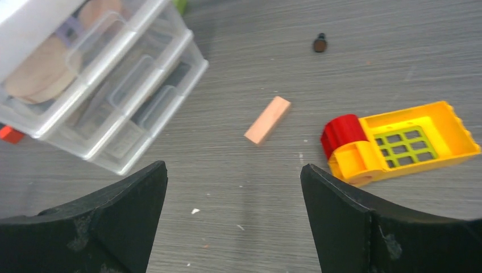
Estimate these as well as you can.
[INFO] the tan wooden block located at x=271, y=116 width estimate: 1.1 inches
[INFO] the tan wooden block located at x=271, y=116 camera distance: 13.1 inches
[INFO] the tan wooden block located at x=271, y=116 end-to-end length: 2.9 inches
[INFO] distance the tan wooden block located at x=271, y=116 to the red-and-yellow block located at x=415, y=139: 6.8 inches
